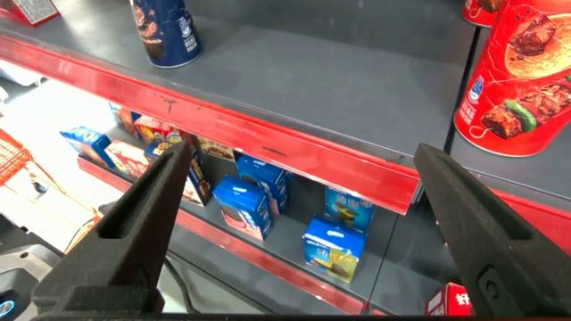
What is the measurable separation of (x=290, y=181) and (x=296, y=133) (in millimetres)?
426

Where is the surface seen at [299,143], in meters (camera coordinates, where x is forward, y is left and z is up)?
(0.269, -0.014, 0.016)

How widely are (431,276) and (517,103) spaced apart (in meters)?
0.47

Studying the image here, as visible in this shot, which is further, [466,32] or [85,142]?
[85,142]

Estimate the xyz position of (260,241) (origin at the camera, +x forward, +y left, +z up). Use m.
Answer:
(0.644, 0.053, -0.178)

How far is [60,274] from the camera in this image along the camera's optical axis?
0.07 m

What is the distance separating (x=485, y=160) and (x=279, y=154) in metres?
0.17

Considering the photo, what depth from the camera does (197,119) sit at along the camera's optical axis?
31.8cm

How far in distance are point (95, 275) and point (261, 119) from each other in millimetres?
231

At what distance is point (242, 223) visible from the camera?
619 millimetres

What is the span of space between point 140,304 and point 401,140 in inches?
8.89

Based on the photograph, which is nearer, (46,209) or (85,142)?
(85,142)

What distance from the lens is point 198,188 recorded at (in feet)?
2.23

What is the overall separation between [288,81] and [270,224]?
1.342ft

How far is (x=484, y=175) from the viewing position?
8.56 inches

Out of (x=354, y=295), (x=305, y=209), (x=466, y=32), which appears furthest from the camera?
(x=305, y=209)

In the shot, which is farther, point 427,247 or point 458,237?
point 427,247

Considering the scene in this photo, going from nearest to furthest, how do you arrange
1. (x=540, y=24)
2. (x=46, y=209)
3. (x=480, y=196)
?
(x=480, y=196), (x=540, y=24), (x=46, y=209)

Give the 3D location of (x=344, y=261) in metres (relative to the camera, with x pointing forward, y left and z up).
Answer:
(0.514, -0.107, -0.178)

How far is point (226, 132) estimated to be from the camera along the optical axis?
0.31 m

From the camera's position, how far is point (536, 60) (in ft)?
0.57

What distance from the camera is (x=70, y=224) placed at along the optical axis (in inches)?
59.59

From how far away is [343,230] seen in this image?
51.2cm
